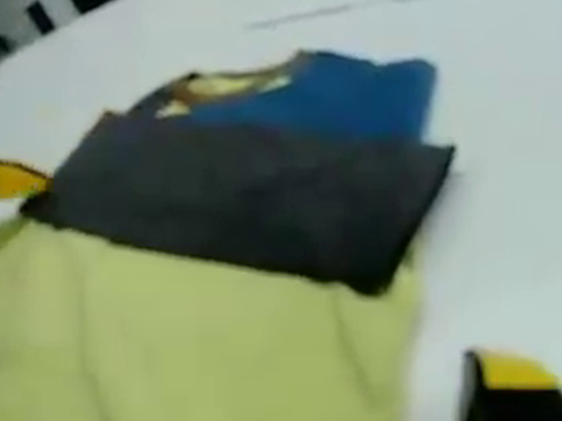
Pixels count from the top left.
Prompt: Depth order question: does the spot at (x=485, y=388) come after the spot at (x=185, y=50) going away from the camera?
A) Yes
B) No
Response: B) No

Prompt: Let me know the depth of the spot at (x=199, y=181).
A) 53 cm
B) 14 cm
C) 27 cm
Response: C) 27 cm

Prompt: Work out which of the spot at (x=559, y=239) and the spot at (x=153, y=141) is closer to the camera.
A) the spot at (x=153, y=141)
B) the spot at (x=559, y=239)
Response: B) the spot at (x=559, y=239)

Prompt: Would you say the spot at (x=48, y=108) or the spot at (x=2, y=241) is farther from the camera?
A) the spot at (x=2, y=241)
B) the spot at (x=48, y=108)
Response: B) the spot at (x=48, y=108)

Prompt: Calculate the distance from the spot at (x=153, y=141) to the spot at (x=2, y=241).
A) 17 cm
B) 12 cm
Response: A) 17 cm

